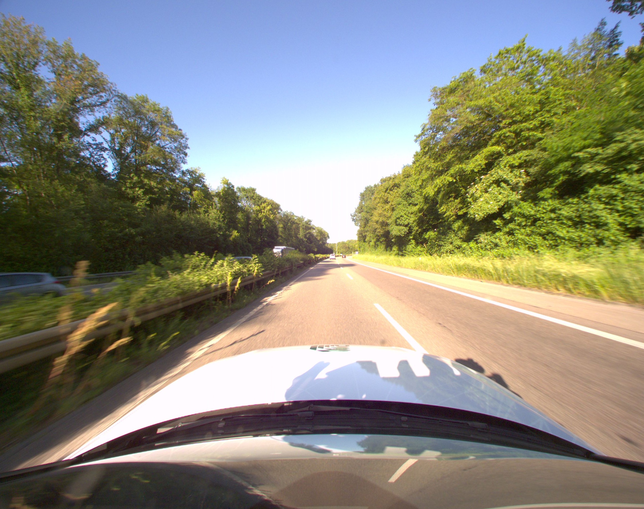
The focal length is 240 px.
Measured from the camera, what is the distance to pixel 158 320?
174 inches

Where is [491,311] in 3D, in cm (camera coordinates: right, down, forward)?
(429, 149, 629)

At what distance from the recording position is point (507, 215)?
1634 centimetres

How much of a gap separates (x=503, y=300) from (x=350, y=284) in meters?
6.28

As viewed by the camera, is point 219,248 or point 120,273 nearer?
point 120,273

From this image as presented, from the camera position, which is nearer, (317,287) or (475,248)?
(317,287)

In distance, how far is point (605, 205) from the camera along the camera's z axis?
10.6 m

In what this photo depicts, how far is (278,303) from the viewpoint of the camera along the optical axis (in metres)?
7.76

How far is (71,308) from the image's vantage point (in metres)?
3.03

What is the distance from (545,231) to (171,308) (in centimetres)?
1800

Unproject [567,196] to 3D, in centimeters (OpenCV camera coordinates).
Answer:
(1470, -341, 1469)

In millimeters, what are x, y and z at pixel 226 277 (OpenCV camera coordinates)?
(-3047, 733, 7325)

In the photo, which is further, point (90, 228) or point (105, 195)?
point (105, 195)

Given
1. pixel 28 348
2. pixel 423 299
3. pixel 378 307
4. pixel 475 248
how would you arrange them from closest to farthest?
pixel 28 348, pixel 378 307, pixel 423 299, pixel 475 248

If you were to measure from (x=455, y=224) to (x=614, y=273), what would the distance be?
1596 centimetres

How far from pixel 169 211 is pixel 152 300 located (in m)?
35.9

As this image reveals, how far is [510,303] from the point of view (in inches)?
282

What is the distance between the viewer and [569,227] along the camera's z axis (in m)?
12.3

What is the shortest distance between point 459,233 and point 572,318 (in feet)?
58.8

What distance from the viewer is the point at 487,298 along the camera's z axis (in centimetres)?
789

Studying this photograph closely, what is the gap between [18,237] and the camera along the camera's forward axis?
1589cm

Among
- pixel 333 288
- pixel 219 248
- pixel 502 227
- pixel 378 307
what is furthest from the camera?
pixel 219 248

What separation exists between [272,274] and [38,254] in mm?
17302
